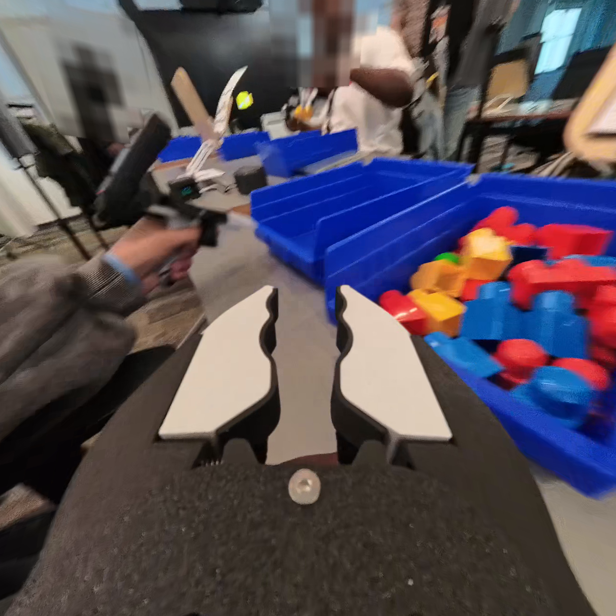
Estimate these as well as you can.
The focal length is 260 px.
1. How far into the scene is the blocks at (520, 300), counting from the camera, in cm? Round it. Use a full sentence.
The estimated depth of the blocks at (520, 300) from the camera is 23 centimetres.
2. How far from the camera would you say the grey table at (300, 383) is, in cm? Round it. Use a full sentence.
Along the camera's viewing axis, the grey table at (300, 383) is 24 centimetres out.
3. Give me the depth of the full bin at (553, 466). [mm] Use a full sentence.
Measured from the camera, the full bin at (553, 466) is 144 millimetres away.
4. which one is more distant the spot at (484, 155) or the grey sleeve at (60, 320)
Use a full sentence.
Of the spot at (484, 155) and the grey sleeve at (60, 320), the one farther from the camera is the spot at (484, 155).
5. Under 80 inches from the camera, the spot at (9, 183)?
No.
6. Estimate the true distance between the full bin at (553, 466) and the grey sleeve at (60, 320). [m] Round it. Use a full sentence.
The real-world distance between the full bin at (553, 466) and the grey sleeve at (60, 320) is approximately 0.39 metres.
